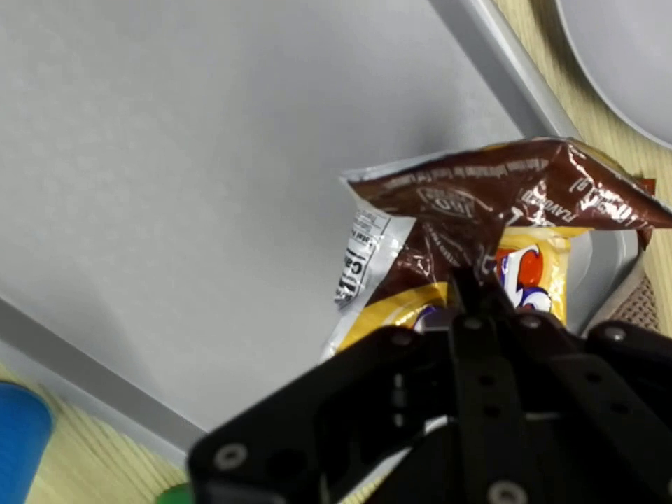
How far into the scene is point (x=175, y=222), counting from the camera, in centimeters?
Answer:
It's 27.5 cm away.
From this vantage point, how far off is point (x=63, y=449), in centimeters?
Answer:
Estimated at 34.3 cm.
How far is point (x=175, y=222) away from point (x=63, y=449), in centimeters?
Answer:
~18.0 cm
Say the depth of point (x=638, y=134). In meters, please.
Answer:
0.268 m, roughly.
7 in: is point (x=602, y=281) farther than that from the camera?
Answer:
yep
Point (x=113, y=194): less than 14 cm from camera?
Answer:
nope
